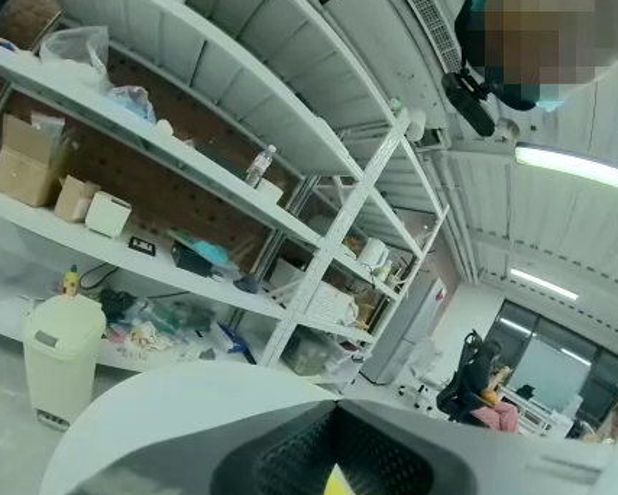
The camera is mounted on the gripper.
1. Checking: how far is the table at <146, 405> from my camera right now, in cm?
I'd estimate 16 cm.
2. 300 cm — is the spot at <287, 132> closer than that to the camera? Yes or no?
Yes
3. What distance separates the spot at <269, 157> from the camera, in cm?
Roughly 94 cm from the viewpoint.
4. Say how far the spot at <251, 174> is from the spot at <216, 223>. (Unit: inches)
Around 23 in, point to point.
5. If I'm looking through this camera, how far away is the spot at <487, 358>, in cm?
Somewhere near 137 cm.
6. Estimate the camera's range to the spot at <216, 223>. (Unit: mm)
It's roughly 1376 mm from the lens.
